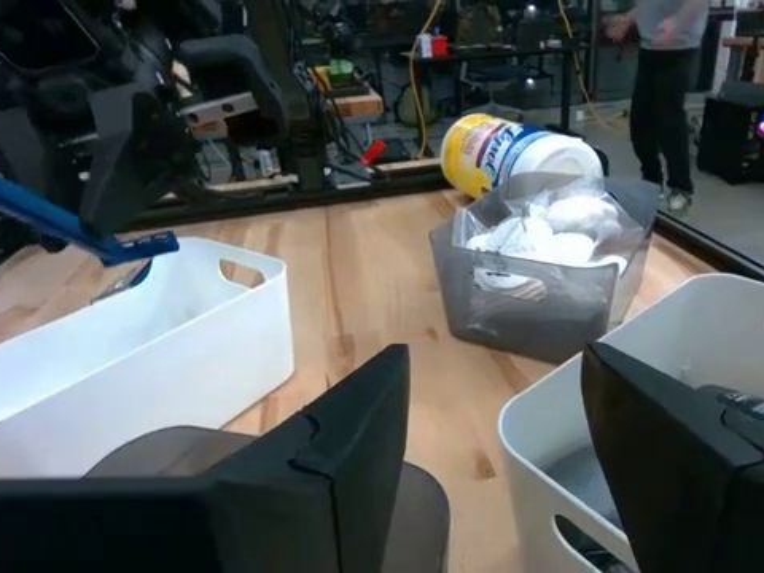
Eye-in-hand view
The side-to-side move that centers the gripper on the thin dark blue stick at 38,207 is 0.175 m left.
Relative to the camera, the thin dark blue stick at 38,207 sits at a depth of 0.202 m.
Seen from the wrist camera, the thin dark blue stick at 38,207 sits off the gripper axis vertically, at 0.012 m up.
